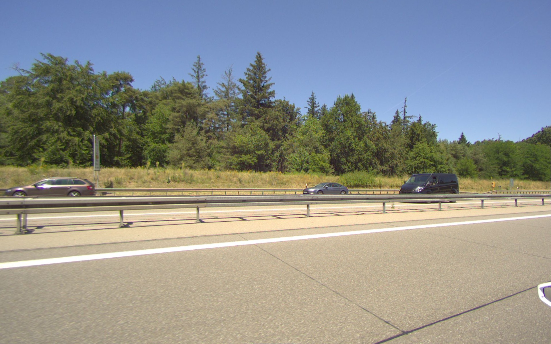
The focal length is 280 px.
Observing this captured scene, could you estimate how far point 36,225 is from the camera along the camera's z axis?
22.8ft

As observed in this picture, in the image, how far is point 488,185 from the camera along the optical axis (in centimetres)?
5617

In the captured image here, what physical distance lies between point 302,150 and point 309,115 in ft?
39.1

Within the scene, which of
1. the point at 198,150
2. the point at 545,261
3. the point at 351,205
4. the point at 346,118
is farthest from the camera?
the point at 346,118

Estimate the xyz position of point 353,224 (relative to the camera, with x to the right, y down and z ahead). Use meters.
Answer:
(2.23, 1.42, 8.30)

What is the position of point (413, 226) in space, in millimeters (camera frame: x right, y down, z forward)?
(4005, 1473, 8320)

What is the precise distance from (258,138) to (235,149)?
17.5ft

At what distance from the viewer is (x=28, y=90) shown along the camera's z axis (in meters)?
34.3

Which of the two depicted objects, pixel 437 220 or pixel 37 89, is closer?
pixel 437 220

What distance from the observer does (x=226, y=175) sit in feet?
103

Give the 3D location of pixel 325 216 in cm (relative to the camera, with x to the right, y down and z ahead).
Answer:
(166, 141, 975)

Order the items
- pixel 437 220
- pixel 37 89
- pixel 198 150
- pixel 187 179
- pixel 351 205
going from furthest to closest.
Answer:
pixel 198 150 → pixel 37 89 → pixel 187 179 → pixel 351 205 → pixel 437 220

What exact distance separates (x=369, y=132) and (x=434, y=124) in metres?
33.4

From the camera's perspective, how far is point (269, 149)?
43812 mm

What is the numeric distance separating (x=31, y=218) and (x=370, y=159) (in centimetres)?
5647

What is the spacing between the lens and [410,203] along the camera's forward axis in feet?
53.0

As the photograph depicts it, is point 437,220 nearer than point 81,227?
No

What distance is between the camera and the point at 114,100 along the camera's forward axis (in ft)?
136

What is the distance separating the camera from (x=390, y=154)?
58025 millimetres

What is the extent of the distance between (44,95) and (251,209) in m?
35.4

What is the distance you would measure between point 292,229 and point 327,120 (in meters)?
50.9

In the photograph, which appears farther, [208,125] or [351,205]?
[208,125]

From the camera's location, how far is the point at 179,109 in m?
44.6
